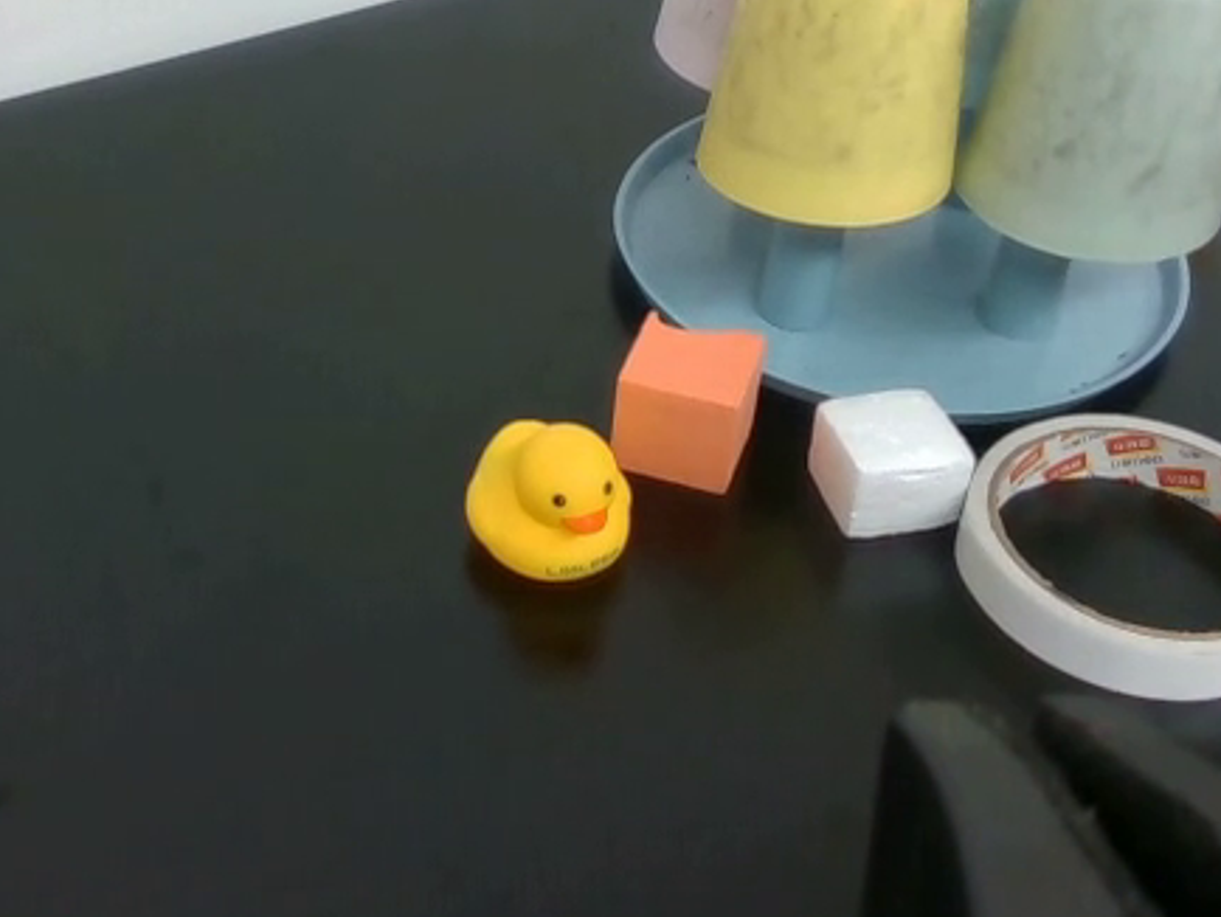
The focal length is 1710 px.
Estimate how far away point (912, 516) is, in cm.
49.8
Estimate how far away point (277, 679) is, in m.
0.46
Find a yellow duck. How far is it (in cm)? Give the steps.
Location: (550, 502)
Edges: (468, 500), (628, 500)
Apparent size = 628 − 468 = 160 px
Physical size ≈ 4.6 cm
Distance = focal length × physical size / apparent size = 1710 × 4.6 / 160 = 49.2 cm
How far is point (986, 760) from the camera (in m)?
0.10
